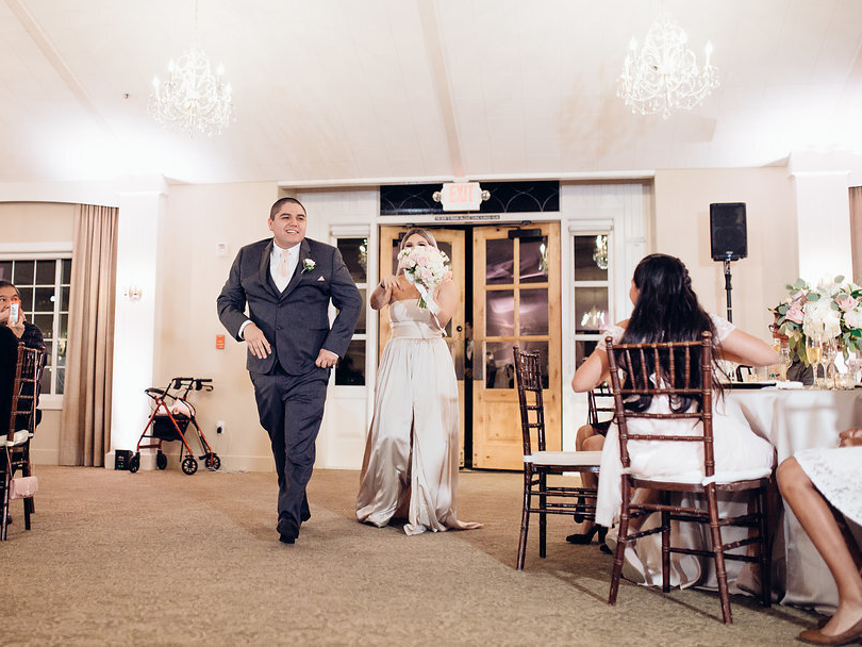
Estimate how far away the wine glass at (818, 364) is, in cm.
349.6
